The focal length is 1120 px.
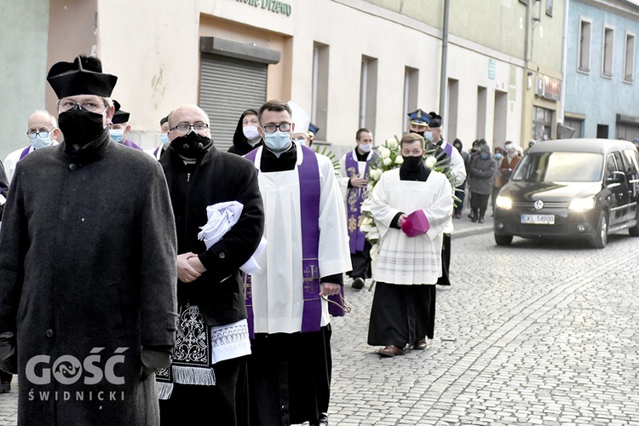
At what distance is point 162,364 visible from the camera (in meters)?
4.10

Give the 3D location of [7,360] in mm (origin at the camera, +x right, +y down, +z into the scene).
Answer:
(-1157, 548, 4145)

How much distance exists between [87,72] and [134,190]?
1.54 feet

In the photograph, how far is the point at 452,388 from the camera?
7762 millimetres

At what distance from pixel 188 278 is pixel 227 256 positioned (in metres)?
0.21

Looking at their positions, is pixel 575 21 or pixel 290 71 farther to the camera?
pixel 575 21

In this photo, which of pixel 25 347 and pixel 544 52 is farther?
pixel 544 52

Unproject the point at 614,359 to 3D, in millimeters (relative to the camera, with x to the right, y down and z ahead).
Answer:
(2395, 1185, 9078)

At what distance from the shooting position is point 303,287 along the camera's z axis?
6496mm

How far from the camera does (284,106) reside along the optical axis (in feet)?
21.8

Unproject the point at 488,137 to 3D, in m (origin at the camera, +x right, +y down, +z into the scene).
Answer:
(4.97, -2.22, 32.91)

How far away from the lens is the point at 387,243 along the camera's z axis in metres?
9.44

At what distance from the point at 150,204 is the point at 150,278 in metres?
0.27

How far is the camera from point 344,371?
8.40 meters

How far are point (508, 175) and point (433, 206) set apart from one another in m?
18.0

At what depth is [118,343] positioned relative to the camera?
160 inches

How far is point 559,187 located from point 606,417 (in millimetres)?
12797

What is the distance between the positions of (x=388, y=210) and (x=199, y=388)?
429cm

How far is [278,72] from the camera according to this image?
66.0ft

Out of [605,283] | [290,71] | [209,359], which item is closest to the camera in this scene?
[209,359]

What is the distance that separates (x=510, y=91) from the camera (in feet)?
113

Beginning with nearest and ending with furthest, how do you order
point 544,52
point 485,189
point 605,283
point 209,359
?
point 209,359, point 605,283, point 485,189, point 544,52

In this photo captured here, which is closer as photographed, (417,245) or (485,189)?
(417,245)
